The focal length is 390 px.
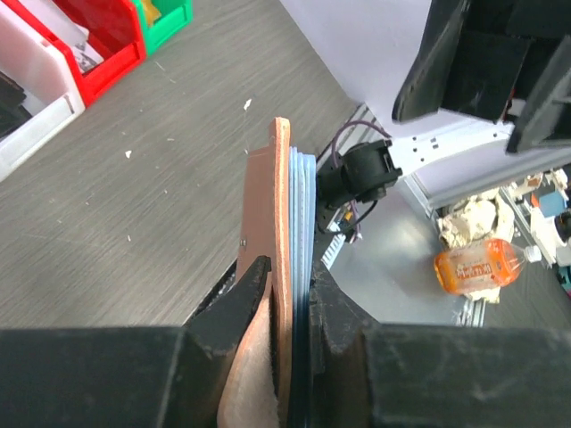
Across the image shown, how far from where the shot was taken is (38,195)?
392 mm

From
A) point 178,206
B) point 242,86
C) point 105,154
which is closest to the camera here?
point 105,154

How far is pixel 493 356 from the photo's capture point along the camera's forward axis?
32mm

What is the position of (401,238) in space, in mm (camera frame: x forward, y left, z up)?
(808, -243, -52)

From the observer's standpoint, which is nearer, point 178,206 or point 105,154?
point 105,154

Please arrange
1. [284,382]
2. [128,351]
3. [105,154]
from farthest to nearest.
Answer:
[105,154] > [284,382] > [128,351]

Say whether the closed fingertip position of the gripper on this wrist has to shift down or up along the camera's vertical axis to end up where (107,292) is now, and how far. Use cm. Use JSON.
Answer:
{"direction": "down", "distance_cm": 6.4}

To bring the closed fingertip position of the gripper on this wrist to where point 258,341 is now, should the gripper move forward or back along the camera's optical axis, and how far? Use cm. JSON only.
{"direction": "back", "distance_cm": 6.9}

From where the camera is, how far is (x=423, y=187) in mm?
930

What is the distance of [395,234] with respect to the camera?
799mm

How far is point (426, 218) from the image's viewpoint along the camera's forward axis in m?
0.909

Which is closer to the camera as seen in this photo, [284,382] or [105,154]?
[284,382]

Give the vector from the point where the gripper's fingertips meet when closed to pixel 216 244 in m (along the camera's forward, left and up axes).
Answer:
(0.363, 0.092, -0.022)

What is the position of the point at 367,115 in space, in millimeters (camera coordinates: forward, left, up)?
(866, -184, 222)

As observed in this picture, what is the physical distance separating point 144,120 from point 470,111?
40.0 centimetres

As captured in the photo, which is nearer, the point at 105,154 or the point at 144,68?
the point at 105,154

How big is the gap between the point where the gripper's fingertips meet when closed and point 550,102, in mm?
144

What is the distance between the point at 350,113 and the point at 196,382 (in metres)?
0.841

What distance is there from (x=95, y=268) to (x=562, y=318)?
4.813 metres

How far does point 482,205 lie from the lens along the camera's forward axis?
0.914m

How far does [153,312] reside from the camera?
43.2cm

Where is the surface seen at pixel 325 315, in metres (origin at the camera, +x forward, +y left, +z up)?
(0.086, -0.009, -0.023)

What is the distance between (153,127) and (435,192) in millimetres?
686

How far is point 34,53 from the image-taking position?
372 millimetres

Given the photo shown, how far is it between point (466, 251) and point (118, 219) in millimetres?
696

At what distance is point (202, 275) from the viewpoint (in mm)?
486

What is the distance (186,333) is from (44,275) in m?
0.405
